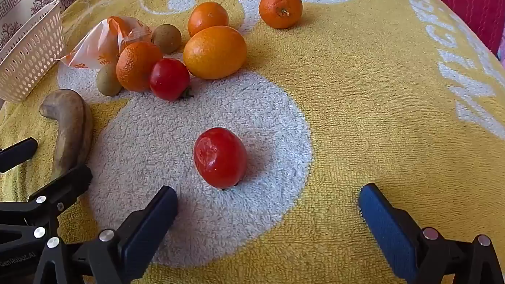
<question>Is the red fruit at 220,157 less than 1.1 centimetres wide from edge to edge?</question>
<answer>No.</answer>
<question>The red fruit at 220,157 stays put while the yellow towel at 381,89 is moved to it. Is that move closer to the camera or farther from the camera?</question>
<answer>closer</answer>
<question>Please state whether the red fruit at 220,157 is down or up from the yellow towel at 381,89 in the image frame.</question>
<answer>down</answer>
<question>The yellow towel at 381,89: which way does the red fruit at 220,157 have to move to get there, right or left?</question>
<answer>right</answer>
